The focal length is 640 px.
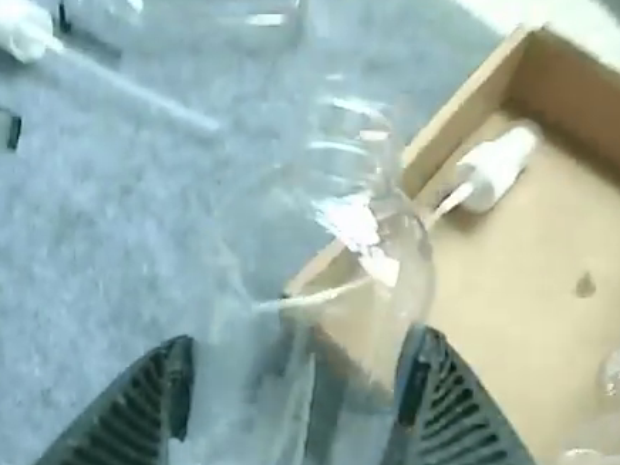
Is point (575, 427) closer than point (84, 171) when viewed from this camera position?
Yes

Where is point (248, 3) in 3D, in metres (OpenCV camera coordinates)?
(-0.030, -0.112, 0.316)

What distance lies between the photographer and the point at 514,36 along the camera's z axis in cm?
25.7

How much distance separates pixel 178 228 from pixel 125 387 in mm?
165

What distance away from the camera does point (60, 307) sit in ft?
0.827

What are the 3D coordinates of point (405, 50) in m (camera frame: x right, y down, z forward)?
(0.046, -0.087, 0.306)

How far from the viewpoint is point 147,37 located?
1.005 ft

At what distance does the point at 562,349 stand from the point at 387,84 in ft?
0.456

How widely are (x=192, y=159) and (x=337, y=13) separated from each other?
10.5 cm

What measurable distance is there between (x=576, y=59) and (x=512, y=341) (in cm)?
11.6

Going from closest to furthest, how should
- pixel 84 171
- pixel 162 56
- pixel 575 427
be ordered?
pixel 575 427, pixel 84 171, pixel 162 56

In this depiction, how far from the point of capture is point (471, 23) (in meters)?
0.313

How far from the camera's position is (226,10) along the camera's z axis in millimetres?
314

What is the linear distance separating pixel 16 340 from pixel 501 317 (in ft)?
0.613

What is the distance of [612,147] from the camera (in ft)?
0.894

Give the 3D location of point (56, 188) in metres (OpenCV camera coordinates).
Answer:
(-0.107, -0.019, 0.273)

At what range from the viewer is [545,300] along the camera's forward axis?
0.254 meters

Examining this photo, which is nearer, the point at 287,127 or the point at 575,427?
the point at 575,427

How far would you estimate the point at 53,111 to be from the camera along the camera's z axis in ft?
0.948

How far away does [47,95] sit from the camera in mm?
292

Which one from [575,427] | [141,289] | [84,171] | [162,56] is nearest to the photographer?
[575,427]

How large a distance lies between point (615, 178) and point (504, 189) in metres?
0.053
